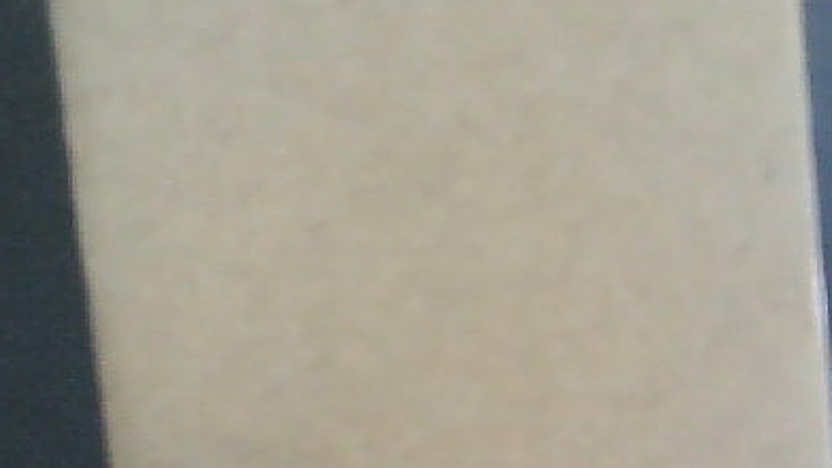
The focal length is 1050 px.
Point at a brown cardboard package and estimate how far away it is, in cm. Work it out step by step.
Location: (445, 188)
Endpoints: (108, 411), (823, 353)
Size in the image = √((823 − 108)² + (411 − 353)²) = 717 px
Real size ≈ 5.0 cm
Depth = focal length × real size / size in the image = 1050 × 5.0 / 717 = 7.3 cm
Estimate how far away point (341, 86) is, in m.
0.072
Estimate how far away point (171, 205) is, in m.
0.073
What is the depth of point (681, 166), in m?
0.072
